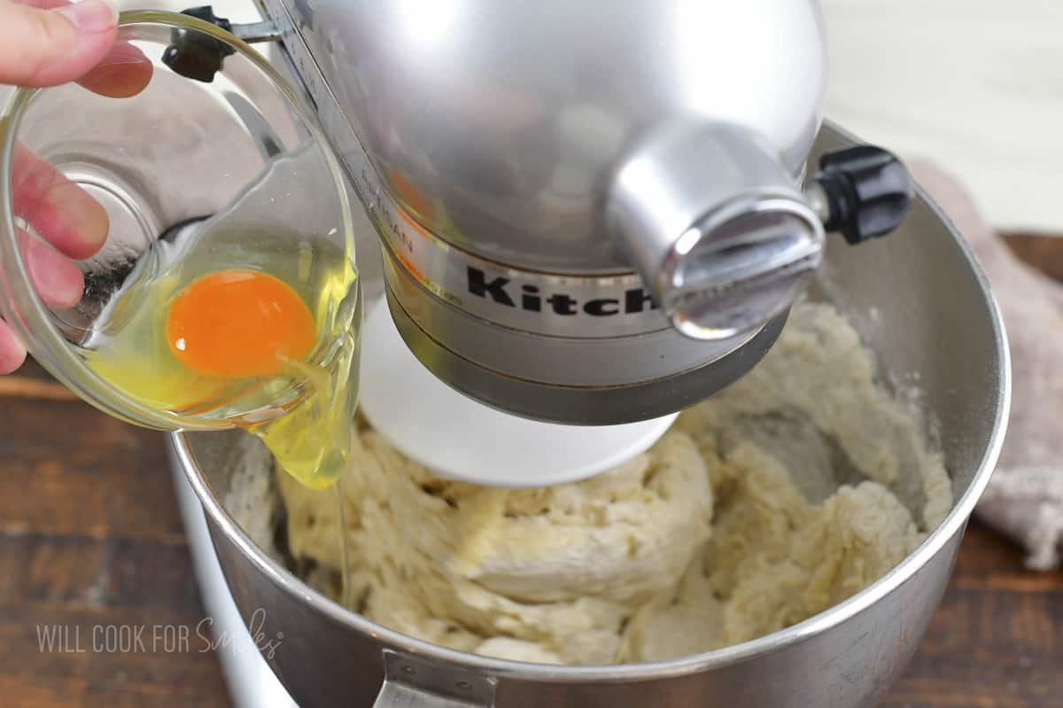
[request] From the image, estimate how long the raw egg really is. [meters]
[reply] about 0.039m
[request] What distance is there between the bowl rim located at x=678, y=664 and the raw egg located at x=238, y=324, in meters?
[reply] about 0.144m
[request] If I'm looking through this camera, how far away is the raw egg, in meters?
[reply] about 0.468m
